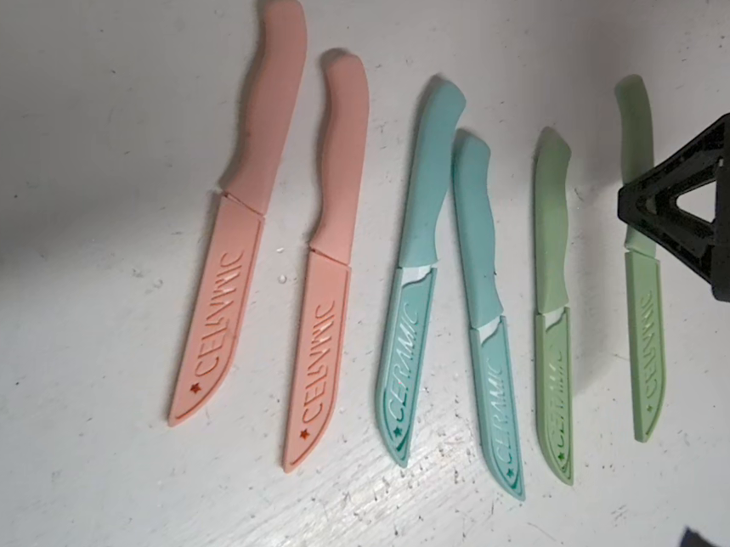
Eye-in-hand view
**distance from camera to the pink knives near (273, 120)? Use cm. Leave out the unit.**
24.9

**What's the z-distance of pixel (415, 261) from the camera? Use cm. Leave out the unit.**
27.3

